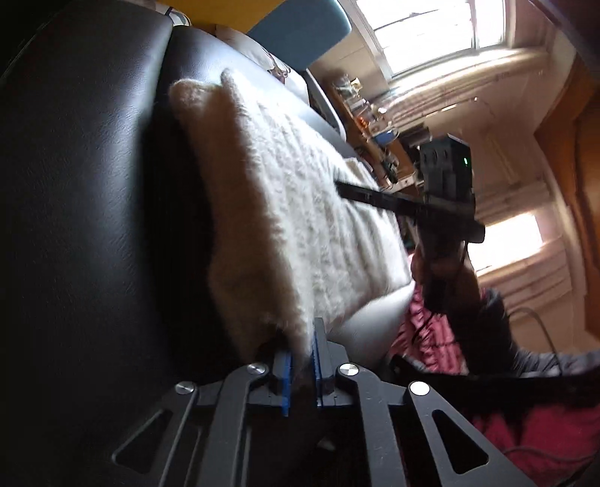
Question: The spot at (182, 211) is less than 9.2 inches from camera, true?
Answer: yep

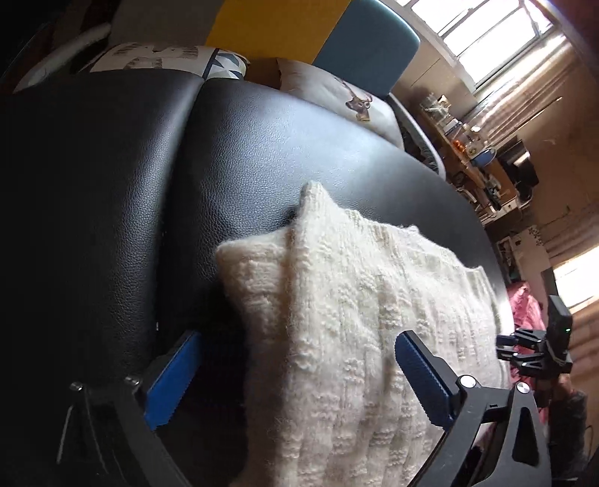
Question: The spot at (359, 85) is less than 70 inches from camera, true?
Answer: yep

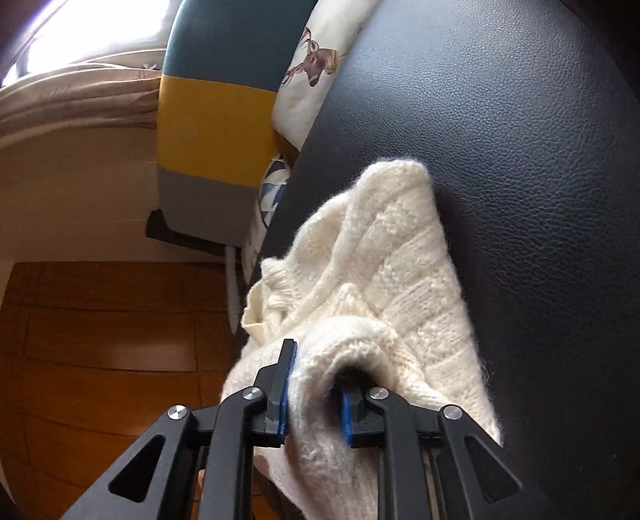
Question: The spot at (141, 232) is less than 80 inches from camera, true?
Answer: yep

